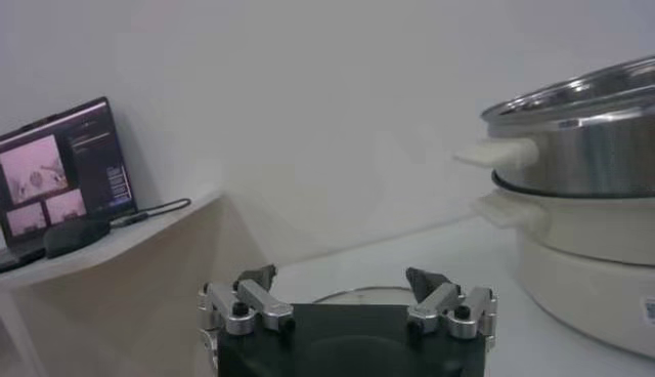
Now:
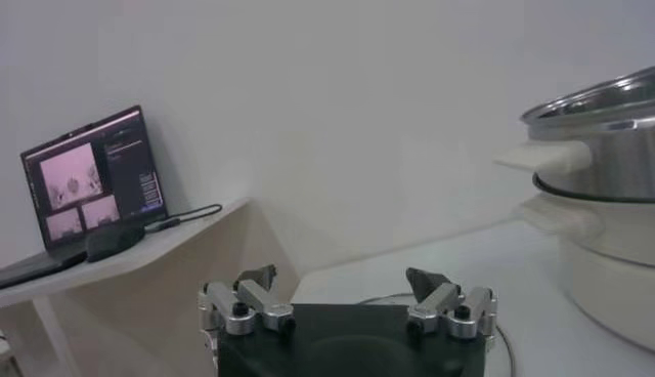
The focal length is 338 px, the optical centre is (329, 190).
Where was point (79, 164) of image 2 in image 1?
[42, 157]
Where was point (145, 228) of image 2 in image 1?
[111, 223]
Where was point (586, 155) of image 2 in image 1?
[534, 152]
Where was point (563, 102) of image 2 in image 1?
[522, 101]
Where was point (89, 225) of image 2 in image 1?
[54, 220]
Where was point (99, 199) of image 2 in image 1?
[64, 193]
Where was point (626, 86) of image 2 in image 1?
[578, 87]
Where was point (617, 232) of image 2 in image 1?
[562, 226]
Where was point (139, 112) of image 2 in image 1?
[106, 103]
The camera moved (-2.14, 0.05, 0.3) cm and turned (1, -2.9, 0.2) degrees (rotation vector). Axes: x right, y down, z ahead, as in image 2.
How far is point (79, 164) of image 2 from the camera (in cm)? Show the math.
In image 1: (42, 157)
Lens distortion: small
With the camera's turn undone = (42, 157) rotated by (-1, 2.9, -0.2) degrees = (71, 165)
Disparity in x = 71 - 79 = -8 px, too small to triangulate
Depth ~ 76.4 cm
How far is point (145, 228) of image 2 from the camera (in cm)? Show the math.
In image 1: (111, 223)
Lens distortion: small
With the camera's turn undone = (111, 223) rotated by (-1, 2.9, -0.2) degrees = (134, 229)
Disparity in x = 134 - 145 = -11 px
Pixels from centre = 134 - 329 = -195 px
Depth = (focal length * move right - pixels from centre * move ahead) / disparity = (338 * (-2.14) - (-195) * 0.3) / (-11) = (-723.32 - (-58.5)) / (-11) = -664.82 / (-11) = 60.4 cm
